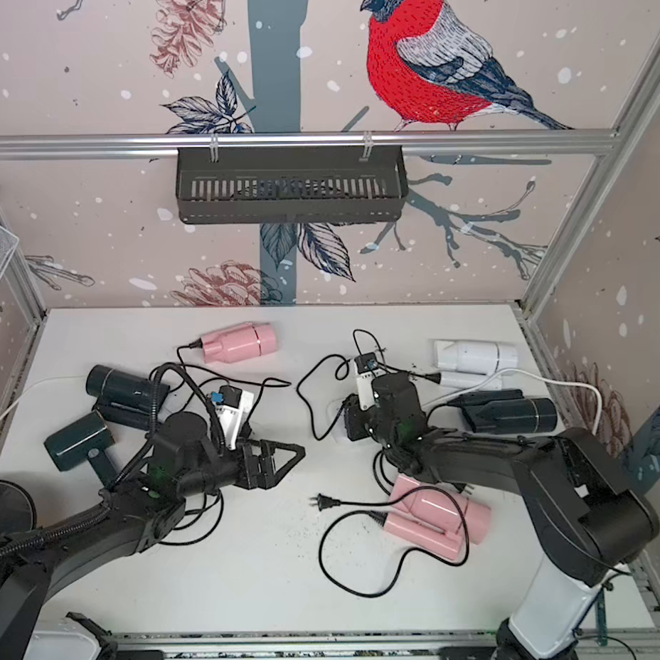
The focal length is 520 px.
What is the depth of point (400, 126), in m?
0.953
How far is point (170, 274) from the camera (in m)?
1.206
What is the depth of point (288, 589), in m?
0.836
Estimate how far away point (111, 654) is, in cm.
66.5
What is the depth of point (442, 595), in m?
0.838
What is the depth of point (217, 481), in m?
0.722
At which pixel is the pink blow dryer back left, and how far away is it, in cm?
(234, 344), 108.8 cm
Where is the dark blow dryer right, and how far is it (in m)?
(508, 412), 0.968 m
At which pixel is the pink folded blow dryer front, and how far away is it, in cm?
(437, 521), 86.2 cm
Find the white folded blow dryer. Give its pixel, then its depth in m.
(463, 363), 1.064 m
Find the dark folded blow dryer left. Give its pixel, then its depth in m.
(131, 400), 1.012 m
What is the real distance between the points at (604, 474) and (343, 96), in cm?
72.3
